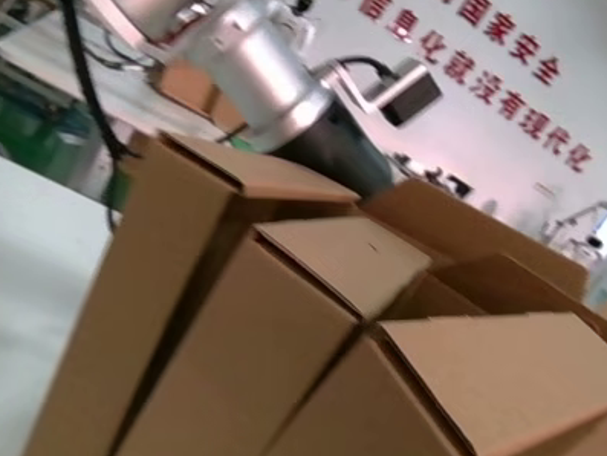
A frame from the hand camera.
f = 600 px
What distance is pixel <242, 430> from the camera at?
(A) 0.7 feet
(B) 1.2 feet
A
What distance is pixel <361, 31> from the camera at?
(A) 31.5 feet
(B) 17.7 feet
B
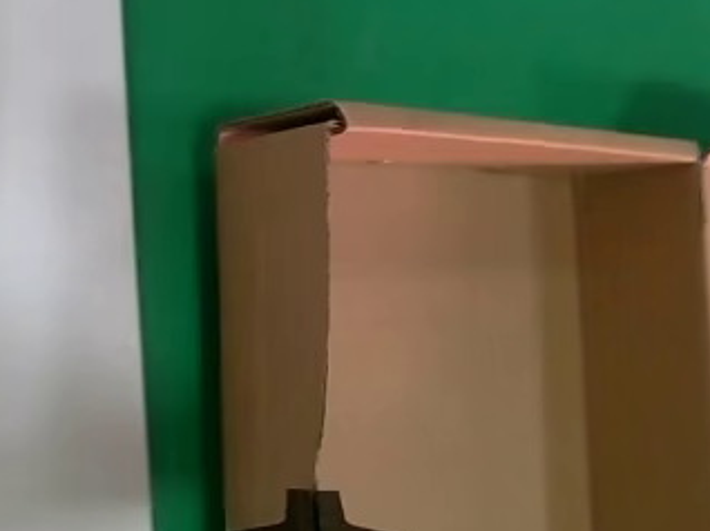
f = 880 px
What distance is pixel <331, 431> from the camera at?
(A) 0.5 feet
(B) 0.9 feet
(C) 1.6 feet
(D) 0.3 feet
B
What distance is pixel <79, 159> from the camera at?
(A) 0.3 feet
(B) 0.7 feet
(C) 0.2 feet
(D) 0.5 feet
B
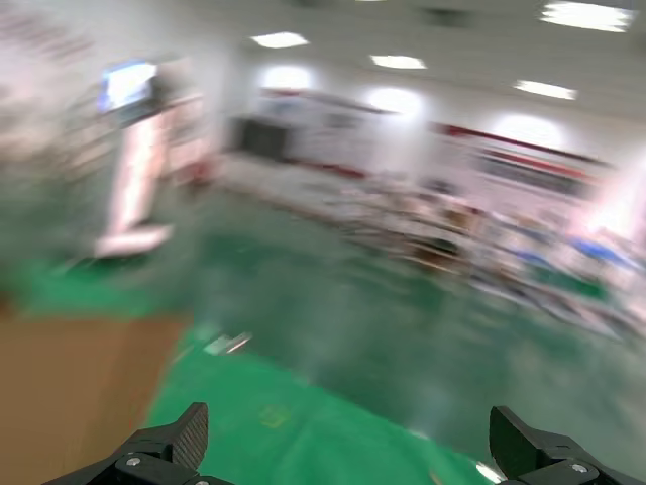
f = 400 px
What distance is pixel <338, 433> from the camera at?
(A) 1.6 feet
(B) 0.8 feet
(C) 1.1 feet
(D) 2.3 feet
D
What distance is pixel <567, 276> from the camera at?
(A) 16.9 feet
(B) 8.2 feet
(C) 34.6 feet
A
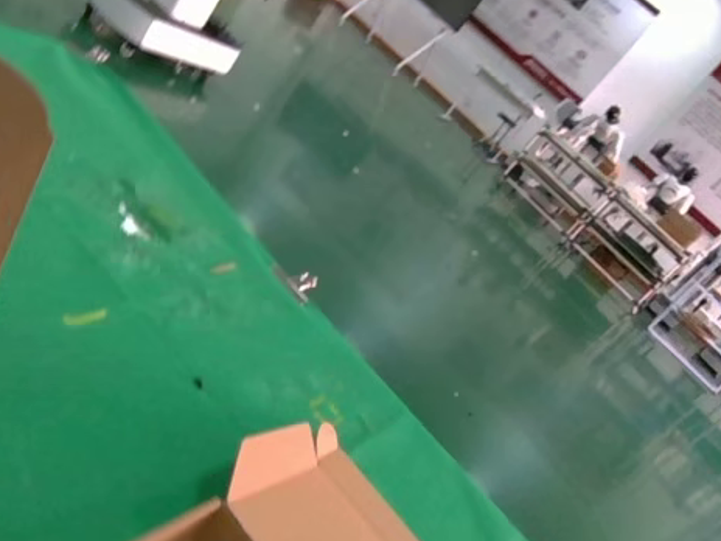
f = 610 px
What distance is pixel <696, 50> from the camera at?
(A) 37.6 feet
(B) 17.8 feet
B
What distance is pixel <176, 14> from the camera at?
(A) 9.5 feet
(B) 15.8 feet
A
